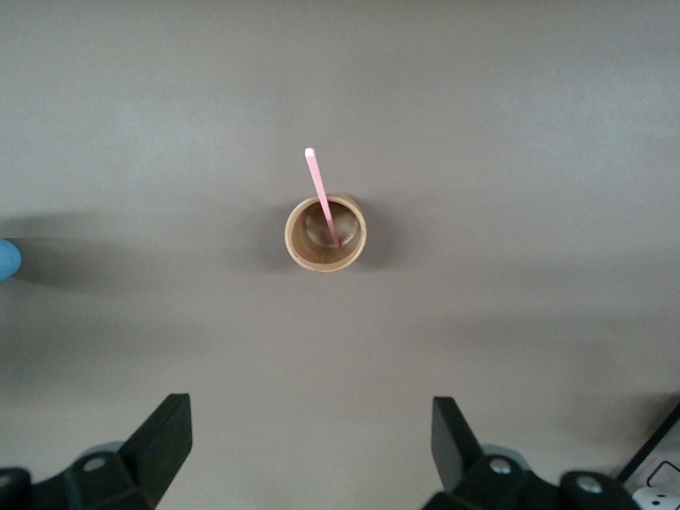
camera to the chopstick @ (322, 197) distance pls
0.396 metres

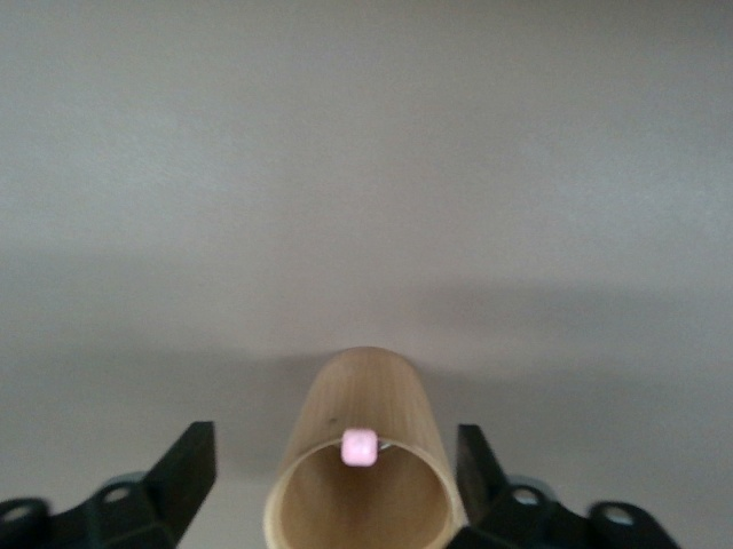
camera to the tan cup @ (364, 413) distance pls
0.203 metres

